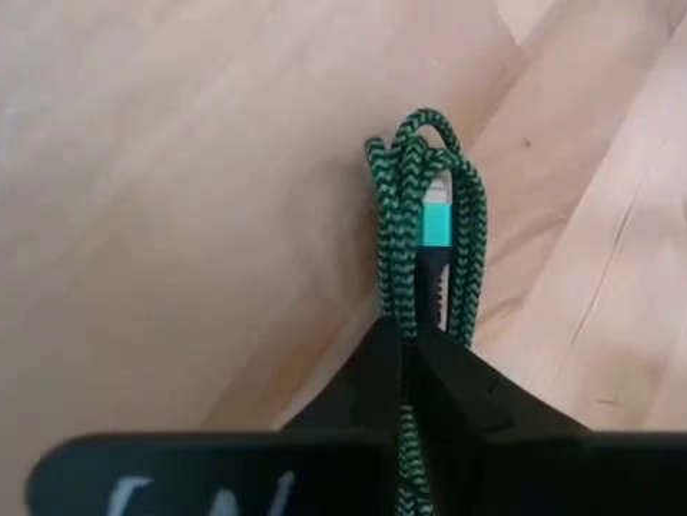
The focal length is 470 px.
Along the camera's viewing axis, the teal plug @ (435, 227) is 0.101 m out.
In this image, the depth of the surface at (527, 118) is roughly 0.133 m.
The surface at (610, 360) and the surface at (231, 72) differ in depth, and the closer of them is the surface at (231, 72).
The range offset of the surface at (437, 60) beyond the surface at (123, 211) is 0.034 m.
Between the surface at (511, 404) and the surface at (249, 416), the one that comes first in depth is the surface at (511, 404).
